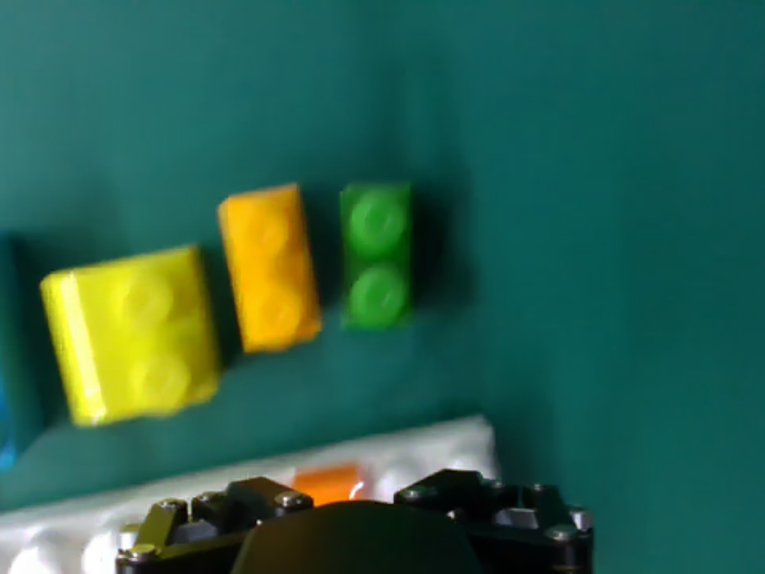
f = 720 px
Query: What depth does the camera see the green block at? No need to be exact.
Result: ~0.29 m.
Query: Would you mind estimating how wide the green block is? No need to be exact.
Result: ~0.03 m.
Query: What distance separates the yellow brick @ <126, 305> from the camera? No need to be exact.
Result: ~0.27 m.
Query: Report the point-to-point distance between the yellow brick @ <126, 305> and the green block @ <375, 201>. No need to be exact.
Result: ~0.11 m.
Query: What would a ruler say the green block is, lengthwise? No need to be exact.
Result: ~0.06 m.
